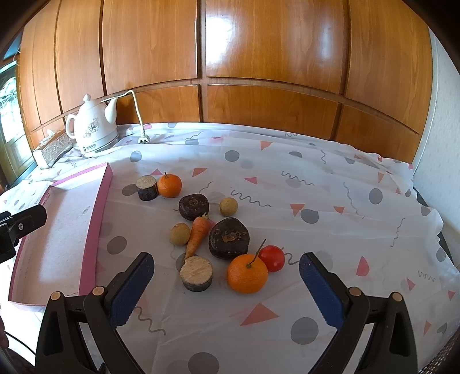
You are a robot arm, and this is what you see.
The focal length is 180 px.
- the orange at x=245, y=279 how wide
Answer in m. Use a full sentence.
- The real width of the orange at x=245, y=279 is roughly 0.039m.
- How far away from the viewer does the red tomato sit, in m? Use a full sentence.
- The red tomato sits 0.177m from the camera.
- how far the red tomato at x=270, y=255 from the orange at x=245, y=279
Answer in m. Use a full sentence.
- The segment joining the red tomato at x=270, y=255 and the orange at x=245, y=279 has a length of 0.043m.
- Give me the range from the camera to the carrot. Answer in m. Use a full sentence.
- The depth of the carrot is 0.211m.
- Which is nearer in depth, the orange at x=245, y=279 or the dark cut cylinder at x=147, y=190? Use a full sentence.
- Of the orange at x=245, y=279 and the dark cut cylinder at x=147, y=190, nearest the camera position is the orange.
